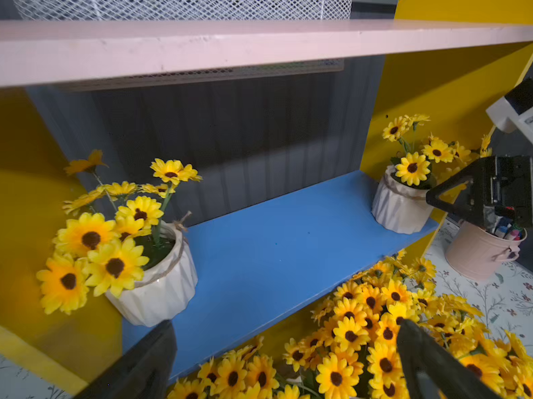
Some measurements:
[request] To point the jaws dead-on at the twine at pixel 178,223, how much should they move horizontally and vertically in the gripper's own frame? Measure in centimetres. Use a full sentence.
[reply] The in-plane displacement from the gripper axis to the twine at pixel 178,223 amounts to 12.3 cm left and 5.2 cm down.
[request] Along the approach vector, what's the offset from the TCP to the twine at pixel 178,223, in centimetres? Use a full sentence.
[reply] The approach-axis offset between the TCP and the twine at pixel 178,223 is 16.1 cm.
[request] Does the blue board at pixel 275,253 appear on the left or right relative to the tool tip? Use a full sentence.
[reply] In the photo, the blue board is found to the left of the gripper.
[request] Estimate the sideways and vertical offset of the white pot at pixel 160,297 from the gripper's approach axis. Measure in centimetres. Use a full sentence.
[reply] The in-plane displacement from the gripper axis to the white pot at pixel 160,297 amounts to 13.3 cm left and 10.7 cm down.
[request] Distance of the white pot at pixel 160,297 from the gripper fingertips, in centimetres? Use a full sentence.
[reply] The gap from the gripper tips to the white pot at pixel 160,297 is around 20.4 cm.
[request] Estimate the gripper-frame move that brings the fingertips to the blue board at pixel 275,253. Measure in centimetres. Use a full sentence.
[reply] In the end effector's own frame, reaching the blue board at pixel 275,253 takes a move of 1.5 cm left, 13.4 cm down and 21.3 cm forward.
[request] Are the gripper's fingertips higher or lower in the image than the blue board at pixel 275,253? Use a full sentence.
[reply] The gripper's fingertips are lower in the image.
